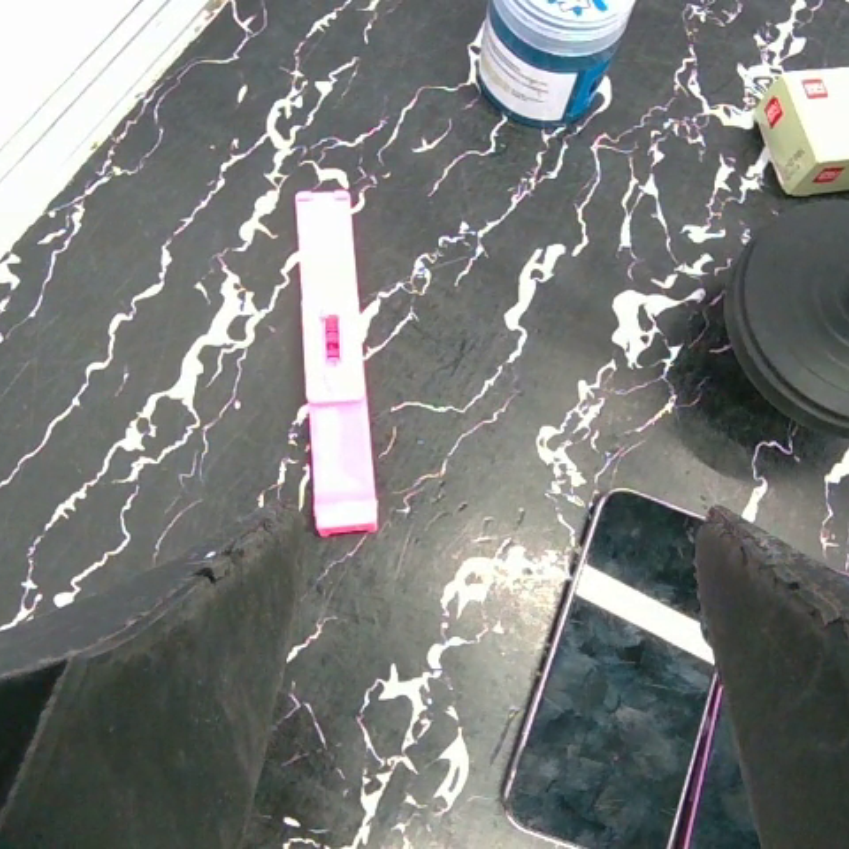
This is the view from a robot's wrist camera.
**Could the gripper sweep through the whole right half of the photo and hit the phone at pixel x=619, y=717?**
yes

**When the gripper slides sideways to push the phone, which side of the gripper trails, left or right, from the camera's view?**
left

